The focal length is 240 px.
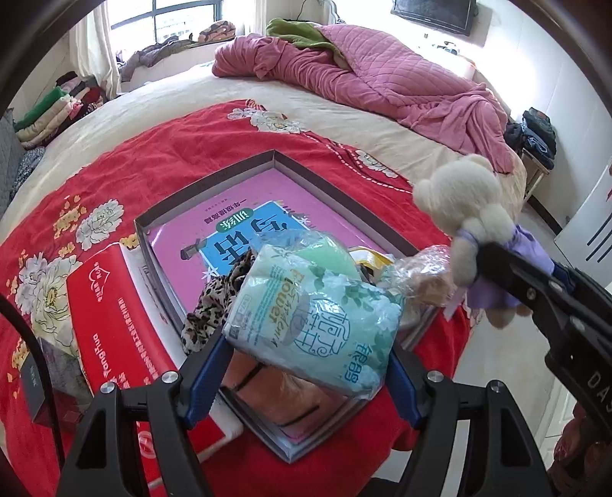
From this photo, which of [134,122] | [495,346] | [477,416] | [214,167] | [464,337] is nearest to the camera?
[477,416]

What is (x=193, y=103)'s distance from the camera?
0.557 meters

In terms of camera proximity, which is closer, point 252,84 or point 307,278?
point 307,278

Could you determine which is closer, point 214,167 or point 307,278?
point 307,278

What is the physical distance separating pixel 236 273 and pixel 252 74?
1.007 metres

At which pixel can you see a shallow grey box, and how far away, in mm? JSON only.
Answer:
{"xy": [214, 184], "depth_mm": 289}

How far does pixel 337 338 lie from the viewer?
92 mm

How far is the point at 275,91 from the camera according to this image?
609mm

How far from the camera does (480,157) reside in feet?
0.346

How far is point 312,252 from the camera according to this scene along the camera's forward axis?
0.136 metres

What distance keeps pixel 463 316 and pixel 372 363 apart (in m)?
0.206

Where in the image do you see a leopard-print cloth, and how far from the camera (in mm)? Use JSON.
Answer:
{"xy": [214, 302], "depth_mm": 156}

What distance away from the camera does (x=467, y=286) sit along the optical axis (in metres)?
0.105

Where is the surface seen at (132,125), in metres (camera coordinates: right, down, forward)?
(-0.546, -0.456, 0.497)

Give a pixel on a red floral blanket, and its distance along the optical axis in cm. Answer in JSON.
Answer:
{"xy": [153, 164], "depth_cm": 34.8}

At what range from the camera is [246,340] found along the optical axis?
0.098 meters

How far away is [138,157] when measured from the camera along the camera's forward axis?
0.359 metres

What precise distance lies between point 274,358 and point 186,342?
9.1 centimetres

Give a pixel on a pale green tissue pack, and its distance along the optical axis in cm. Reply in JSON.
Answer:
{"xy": [318, 321], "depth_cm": 9.4}

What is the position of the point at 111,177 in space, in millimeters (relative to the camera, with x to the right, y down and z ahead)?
(-386, -179, 326)

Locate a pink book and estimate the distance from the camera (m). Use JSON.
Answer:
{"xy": [268, 214], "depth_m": 0.281}

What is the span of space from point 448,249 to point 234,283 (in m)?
0.183

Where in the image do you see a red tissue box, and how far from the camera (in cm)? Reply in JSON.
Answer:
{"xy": [111, 306], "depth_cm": 12.2}
